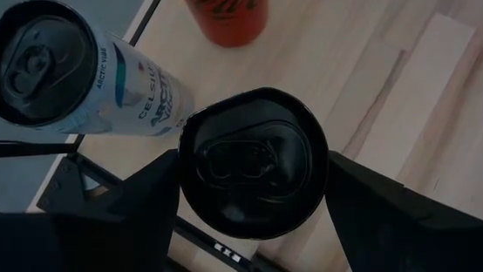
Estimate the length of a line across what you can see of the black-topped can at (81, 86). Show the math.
True size ≈ 4.9 cm
Edges: (54, 131), (114, 36)
Size in the image = √((114 - 54)² + (131 - 36)²) = 112 px
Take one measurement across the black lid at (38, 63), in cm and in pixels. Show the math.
True size ≈ 5.3 cm
Edges: (10, 121), (67, 7)
Size in the image = √((67 - 10)² + (121 - 7)²) = 127 px
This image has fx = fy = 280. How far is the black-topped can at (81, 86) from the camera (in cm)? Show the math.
Depth = focal length × true size / size in the image = 280 × 4.9 / 112 = 12.2 cm
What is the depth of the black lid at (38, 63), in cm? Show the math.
Depth = focal length × true size / size in the image = 280 × 5.3 / 127 = 11.7 cm
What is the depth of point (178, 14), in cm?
27.5
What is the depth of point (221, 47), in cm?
26.7
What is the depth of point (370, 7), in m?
0.255
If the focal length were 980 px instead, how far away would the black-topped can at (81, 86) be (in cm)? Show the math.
Depth = focal length × true size / size in the image = 980 × 4.9 / 112 = 42.9 cm
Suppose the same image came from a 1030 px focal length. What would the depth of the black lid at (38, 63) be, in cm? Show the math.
Depth = focal length × true size / size in the image = 1030 × 5.3 / 127 = 43.0 cm
